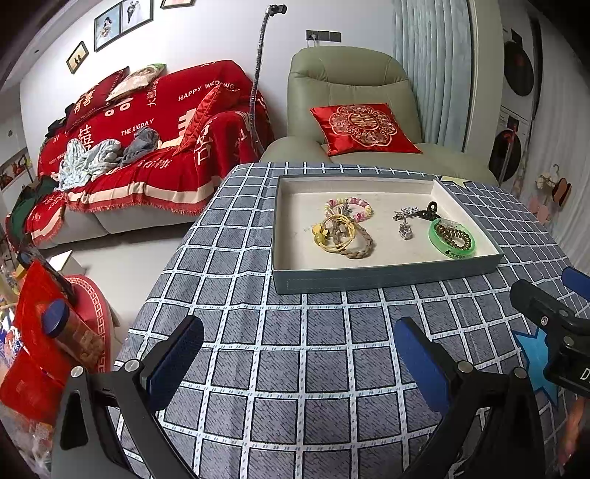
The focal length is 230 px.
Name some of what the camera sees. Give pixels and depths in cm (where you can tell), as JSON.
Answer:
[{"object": "black clip", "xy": [428, 212], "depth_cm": 30.0}, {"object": "braided bracelet", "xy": [341, 240]}, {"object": "red-covered sofa", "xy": [147, 175], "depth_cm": 85.1}, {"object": "grey-green jewelry tray", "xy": [387, 278], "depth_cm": 21.3}, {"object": "pastel bead bracelet", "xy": [350, 208]}, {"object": "brown coil hair tie", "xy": [453, 238]}]

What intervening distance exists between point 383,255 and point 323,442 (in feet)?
0.68

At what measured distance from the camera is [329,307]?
0.21 metres

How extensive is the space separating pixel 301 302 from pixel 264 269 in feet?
0.20

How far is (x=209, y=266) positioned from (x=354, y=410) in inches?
8.51

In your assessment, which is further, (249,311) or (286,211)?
(286,211)

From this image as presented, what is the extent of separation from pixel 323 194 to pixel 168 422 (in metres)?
0.37

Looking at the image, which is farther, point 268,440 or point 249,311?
point 249,311

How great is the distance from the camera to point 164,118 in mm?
1142

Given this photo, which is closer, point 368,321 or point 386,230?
point 368,321

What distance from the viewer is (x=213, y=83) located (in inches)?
42.79

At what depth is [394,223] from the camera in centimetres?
30.0

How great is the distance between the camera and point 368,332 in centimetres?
18.8

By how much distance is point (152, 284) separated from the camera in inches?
37.68

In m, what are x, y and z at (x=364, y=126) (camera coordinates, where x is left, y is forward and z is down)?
(-0.288, 0.845, -0.542)

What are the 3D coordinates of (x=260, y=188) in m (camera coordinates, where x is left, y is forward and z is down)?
(0.066, 0.396, -0.115)

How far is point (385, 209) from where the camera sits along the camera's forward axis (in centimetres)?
32.9

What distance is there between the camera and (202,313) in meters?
0.21
